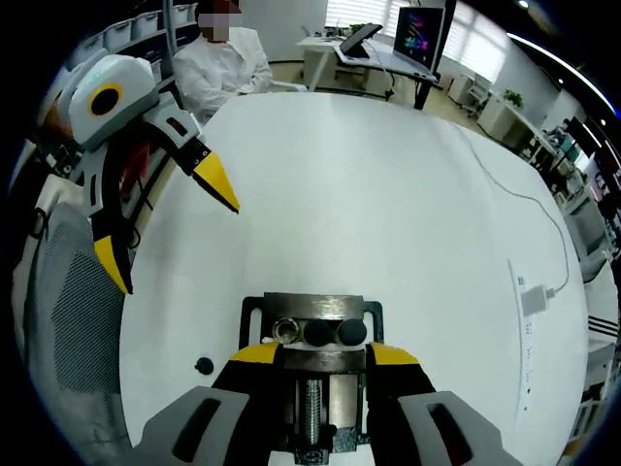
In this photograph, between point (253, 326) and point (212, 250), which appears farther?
point (212, 250)

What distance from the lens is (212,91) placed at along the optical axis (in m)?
0.540

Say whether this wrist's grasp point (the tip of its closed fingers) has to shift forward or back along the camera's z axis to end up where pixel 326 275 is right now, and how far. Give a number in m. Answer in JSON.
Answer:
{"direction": "forward", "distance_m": 0.083}

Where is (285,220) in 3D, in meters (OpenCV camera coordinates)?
(-0.039, -0.030, 0.234)

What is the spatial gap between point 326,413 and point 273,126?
41.7 centimetres

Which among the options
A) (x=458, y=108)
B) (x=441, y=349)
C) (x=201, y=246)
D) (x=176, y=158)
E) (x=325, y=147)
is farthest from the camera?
(x=458, y=108)

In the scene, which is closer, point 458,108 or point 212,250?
point 212,250

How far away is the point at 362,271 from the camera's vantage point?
0.213m

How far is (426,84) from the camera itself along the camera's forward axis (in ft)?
1.561

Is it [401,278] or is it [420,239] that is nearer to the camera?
[401,278]

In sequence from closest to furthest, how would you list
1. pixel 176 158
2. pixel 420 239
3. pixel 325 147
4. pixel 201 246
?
pixel 176 158 → pixel 201 246 → pixel 420 239 → pixel 325 147

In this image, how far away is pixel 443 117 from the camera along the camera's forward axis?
80.47 inches

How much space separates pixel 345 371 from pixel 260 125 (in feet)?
1.300

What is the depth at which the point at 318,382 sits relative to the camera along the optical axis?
13.2 cm

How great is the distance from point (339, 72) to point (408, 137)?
3.438m

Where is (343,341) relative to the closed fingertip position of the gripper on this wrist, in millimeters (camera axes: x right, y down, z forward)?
(11, 0, -2)

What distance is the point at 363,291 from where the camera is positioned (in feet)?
0.666

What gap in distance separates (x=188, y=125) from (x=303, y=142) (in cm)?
22.0

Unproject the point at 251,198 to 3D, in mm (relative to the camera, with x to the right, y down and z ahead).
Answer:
(-86, -61, 246)

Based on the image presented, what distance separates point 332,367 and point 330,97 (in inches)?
20.75

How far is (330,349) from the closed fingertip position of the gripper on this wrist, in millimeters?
15

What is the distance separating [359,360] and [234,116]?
1.534 feet

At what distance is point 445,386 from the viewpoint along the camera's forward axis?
0.157m

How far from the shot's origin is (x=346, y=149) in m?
0.302

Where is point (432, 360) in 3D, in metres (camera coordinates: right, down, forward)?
(0.120, 0.121, 0.171)

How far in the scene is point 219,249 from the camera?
212 millimetres

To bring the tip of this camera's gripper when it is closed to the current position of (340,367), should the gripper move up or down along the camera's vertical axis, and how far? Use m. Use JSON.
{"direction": "down", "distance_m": 0.025}
